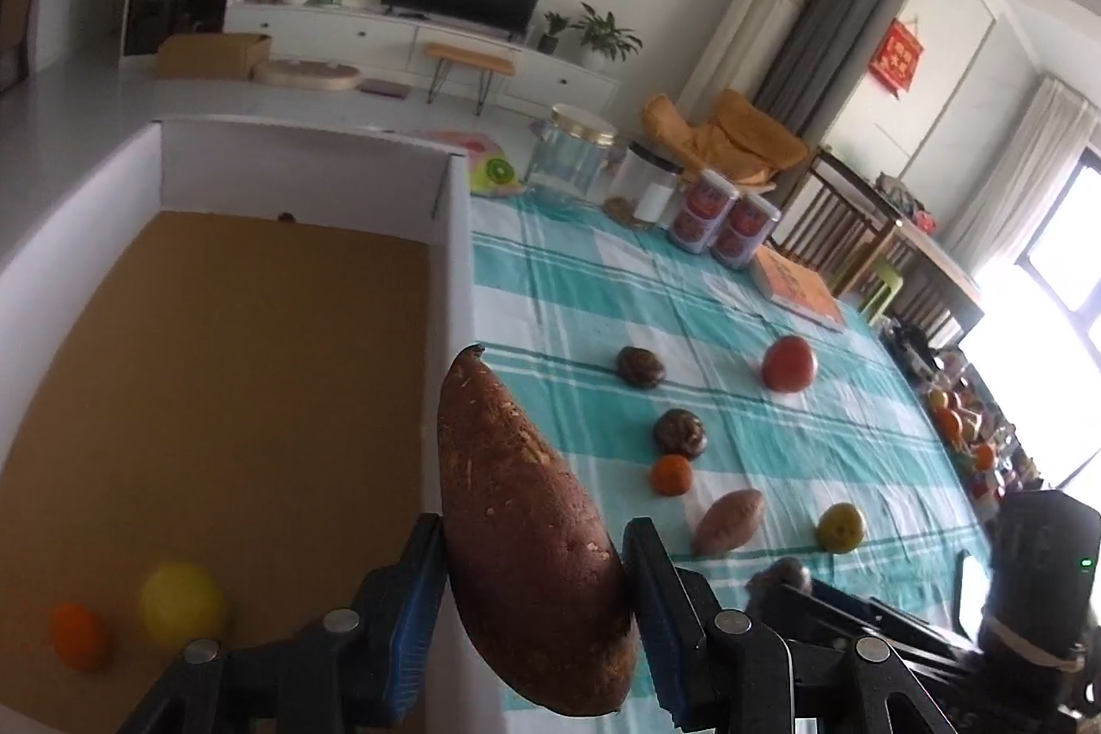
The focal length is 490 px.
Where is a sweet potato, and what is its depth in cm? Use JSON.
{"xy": [531, 558], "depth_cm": 9.7}
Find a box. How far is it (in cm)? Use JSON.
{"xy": [185, 57], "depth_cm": 155.6}
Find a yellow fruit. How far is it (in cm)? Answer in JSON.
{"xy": [843, 527], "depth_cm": 36.1}
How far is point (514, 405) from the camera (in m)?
0.122
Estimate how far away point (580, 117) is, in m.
0.537
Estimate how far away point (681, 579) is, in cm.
8.7
